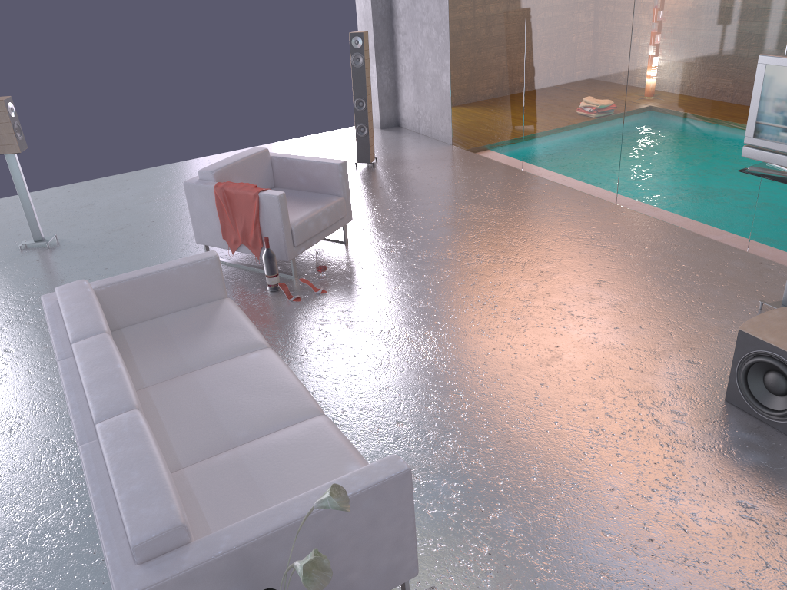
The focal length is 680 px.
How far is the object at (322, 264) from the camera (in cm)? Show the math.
Endpoints: (317, 249), (324, 276)
Physical size ≈ 22.1 cm
Size in the image = √((324 − 317)² + (276 − 249)²) = 28 px
Distance from the camera = focal length × physical size / size in the image = 680 × 22.1 / 28 = 536.7 cm
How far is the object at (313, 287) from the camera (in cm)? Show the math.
Endpoints: (299, 278), (326, 293)
Physical size ≈ 23.6 cm
Size in the image = √((326 − 299)² + (293 − 278)²) = 31 px
Distance from the camera = focal length × physical size / size in the image = 680 × 23.6 / 31 = 517.7 cm
